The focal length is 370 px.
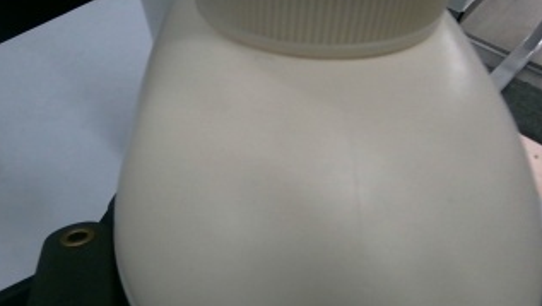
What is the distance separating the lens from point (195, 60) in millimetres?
70

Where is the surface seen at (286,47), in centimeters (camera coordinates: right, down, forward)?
(0.3, -1.9, 6.6)

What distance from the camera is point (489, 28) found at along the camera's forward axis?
1614 mm

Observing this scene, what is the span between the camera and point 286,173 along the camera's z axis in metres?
0.059

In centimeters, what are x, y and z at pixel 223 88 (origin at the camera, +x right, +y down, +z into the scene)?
(-0.9, -1.2, 6.6)

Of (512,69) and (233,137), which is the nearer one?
(233,137)

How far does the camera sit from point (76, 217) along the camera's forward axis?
31.3 centimetres

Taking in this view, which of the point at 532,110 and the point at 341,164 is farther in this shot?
the point at 532,110

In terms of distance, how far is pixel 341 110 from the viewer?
6.3 centimetres

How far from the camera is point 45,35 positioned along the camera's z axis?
1.487ft

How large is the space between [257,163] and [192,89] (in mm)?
20

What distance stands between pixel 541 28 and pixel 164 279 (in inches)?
69.76

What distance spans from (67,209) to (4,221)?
5.3 centimetres

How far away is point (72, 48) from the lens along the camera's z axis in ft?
1.450

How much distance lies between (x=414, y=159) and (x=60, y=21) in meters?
0.540

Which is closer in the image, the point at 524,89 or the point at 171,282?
the point at 171,282

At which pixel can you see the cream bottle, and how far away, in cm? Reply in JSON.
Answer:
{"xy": [330, 188], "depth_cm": 5.8}

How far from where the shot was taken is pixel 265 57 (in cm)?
6.8
